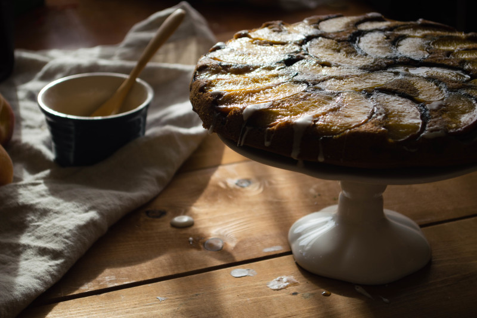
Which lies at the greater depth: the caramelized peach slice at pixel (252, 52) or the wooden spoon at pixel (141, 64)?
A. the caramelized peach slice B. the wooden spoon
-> B
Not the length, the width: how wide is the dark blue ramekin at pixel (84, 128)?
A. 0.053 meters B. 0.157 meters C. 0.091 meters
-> C
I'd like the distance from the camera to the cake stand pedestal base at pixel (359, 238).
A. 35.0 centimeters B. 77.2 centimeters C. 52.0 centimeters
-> C
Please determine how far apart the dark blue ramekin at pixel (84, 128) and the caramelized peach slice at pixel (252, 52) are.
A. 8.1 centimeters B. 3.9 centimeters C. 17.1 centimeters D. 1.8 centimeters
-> C
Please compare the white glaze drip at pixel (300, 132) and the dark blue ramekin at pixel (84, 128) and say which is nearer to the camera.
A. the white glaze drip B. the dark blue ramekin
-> A
